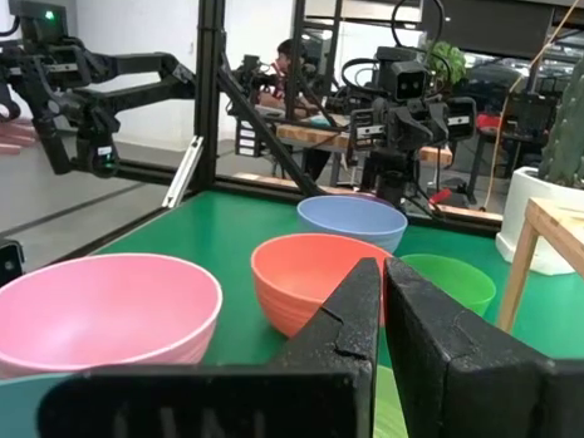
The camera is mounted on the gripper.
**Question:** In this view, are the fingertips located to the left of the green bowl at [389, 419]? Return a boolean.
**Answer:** true

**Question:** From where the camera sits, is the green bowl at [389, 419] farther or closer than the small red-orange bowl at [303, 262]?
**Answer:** closer

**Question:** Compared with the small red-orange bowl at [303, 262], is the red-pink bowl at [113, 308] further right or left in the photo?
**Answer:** left

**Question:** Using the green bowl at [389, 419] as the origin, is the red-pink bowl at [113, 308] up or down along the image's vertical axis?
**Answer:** up

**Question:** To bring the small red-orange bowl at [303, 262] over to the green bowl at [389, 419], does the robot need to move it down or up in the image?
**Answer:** down

